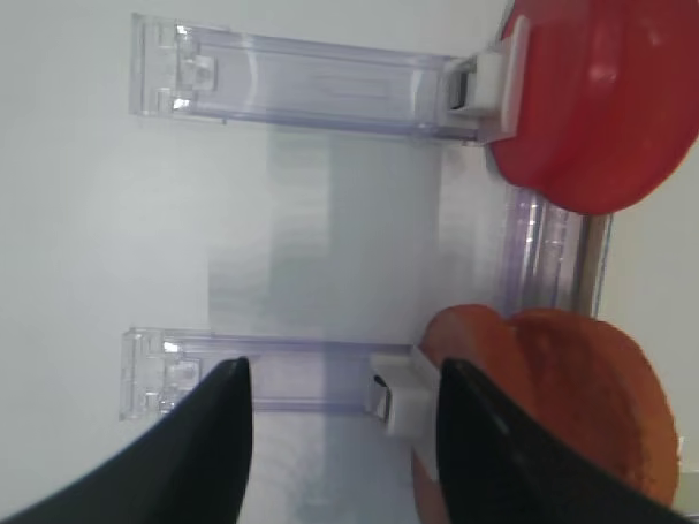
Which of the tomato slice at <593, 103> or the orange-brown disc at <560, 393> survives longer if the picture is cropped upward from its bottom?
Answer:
the tomato slice
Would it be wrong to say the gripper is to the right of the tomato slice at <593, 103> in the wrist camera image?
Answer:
yes
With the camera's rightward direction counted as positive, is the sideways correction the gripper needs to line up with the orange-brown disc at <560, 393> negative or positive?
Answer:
positive
